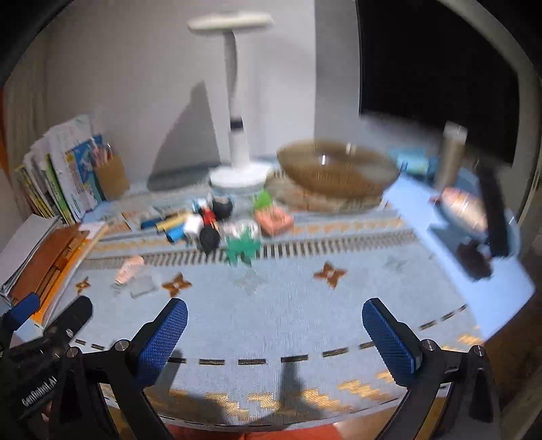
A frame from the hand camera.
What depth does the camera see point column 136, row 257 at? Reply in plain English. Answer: I'd estimate 30.7 cm.
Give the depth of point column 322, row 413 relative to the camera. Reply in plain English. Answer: 14.0 cm or so.
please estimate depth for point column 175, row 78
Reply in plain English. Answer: 38.9 cm, roughly.
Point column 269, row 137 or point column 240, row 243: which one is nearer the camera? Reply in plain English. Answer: Point column 240, row 243 is in front.
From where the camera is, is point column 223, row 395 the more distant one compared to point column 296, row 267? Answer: no
